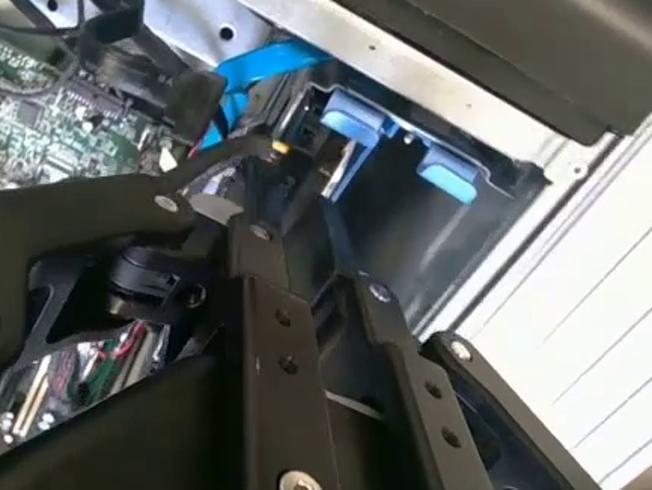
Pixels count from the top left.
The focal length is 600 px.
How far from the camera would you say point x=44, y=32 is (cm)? 28.0 centimetres
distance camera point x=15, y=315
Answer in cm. 6.9 centimetres
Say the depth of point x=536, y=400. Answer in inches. 16.3 inches
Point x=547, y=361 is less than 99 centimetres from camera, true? yes
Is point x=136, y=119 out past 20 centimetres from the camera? yes
